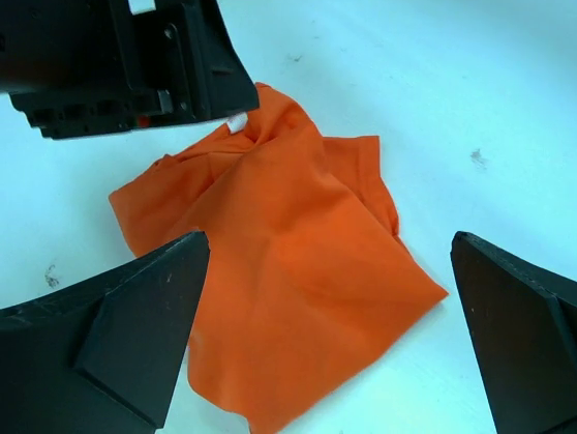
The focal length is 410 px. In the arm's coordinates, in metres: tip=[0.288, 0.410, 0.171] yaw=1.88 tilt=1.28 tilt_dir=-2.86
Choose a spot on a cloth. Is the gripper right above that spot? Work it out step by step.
Cloth: pixel (315, 286)
Spot straight below the gripper: (313, 296)
Error right in the picture ≈ 0.002 m
Error up in the picture ≈ 0.006 m
Picture right, in the arm's axes = (cos(yaw), sin(yaw)) = (cos(1.88), sin(1.88)) = (-0.304, 0.953)
Picture up, in the arm's axes = (-sin(yaw), cos(yaw)) = (-0.953, -0.304)
Move = error right × picture right + error up × picture up = 0.002 × (-0.304, 0.953) + 0.006 × (-0.953, -0.304) = (-0.006, 0.000) m
Target = tip + move = (0.288, 0.410) + (-0.006, 0.000) = (0.282, 0.410) m
Distance to move = √((-0.006)² + 0.000²) = 0.006 m
Lined up (within 0.02 m)? 0.006 < 0.02, so yes
